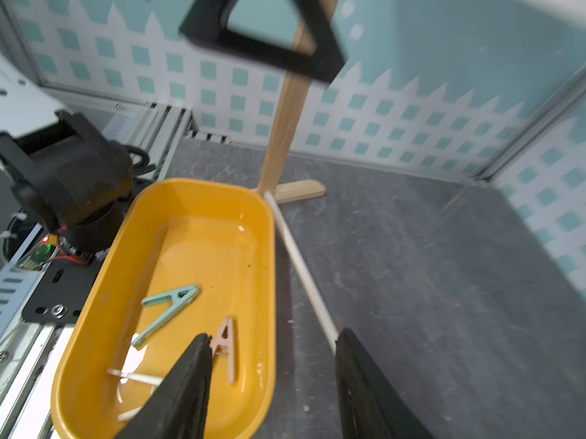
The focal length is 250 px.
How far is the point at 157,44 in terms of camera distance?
400 mm

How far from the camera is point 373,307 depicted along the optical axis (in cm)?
34.5

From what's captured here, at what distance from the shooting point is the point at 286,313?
306 millimetres

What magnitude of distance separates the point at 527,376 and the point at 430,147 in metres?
0.439

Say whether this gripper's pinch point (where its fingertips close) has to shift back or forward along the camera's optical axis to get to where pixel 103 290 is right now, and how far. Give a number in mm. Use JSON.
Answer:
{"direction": "forward", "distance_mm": 114}

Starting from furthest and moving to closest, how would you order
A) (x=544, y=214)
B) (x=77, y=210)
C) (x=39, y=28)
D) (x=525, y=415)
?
1. (x=544, y=214)
2. (x=39, y=28)
3. (x=525, y=415)
4. (x=77, y=210)

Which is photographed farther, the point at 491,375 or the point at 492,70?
the point at 492,70

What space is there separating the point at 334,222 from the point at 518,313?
0.976ft

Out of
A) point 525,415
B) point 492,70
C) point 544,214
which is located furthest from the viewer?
point 544,214

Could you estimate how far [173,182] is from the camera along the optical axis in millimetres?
291

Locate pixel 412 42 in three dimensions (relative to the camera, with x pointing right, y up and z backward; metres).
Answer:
(0.206, 0.289, -0.443)

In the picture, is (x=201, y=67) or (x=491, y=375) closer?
(x=491, y=375)

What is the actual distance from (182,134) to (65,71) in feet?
0.797

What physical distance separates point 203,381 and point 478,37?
0.612m

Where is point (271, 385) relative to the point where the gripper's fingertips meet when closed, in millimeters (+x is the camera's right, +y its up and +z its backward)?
(-10, -76, -103)

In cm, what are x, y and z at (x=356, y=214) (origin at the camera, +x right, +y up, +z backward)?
(10.9, 0.9, -44.1)

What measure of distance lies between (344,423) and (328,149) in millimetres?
557

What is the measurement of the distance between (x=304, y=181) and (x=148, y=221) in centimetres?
25.4

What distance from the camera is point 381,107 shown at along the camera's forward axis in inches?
20.83

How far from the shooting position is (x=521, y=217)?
600 millimetres

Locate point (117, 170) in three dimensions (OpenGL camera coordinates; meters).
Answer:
(-0.158, 0.041, -0.206)

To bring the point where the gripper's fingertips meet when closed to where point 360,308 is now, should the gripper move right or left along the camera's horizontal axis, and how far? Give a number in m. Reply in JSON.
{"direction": "right", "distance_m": 0.096}

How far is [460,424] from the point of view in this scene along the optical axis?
0.291m

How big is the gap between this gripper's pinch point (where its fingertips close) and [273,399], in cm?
19.8

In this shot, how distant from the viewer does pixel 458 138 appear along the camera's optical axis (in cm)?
60.3

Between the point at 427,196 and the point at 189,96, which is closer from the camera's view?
the point at 189,96

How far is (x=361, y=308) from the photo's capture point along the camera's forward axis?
33.9cm
